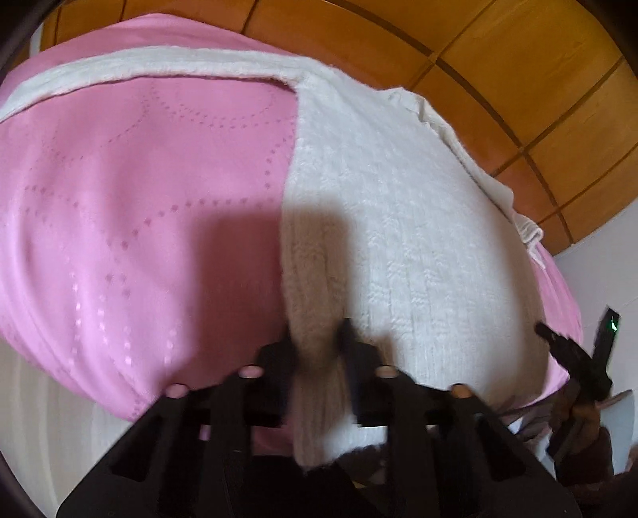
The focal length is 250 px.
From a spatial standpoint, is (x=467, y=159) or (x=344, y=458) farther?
(x=467, y=159)

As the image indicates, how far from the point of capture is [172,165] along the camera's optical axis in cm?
12.7

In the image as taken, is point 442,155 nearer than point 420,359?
No

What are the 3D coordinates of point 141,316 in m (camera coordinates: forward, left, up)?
(0.090, 0.082, -0.023)

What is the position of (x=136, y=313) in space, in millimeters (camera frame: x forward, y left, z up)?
(90, 84, -22)

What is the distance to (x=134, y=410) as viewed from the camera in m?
0.072

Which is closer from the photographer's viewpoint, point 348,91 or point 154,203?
point 154,203

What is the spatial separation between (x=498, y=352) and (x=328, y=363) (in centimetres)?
20.1

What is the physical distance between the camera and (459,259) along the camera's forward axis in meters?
0.216

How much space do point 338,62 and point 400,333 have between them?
0.564 meters

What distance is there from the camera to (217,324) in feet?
0.350

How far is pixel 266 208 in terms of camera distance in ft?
0.474

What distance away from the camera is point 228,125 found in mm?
162

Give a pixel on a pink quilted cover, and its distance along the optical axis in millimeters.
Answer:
[139, 199], 108 millimeters

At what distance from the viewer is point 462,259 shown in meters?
0.219

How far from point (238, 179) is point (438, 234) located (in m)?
0.180

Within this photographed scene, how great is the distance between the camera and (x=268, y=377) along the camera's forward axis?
0.079 meters

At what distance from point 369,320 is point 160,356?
0.375 feet
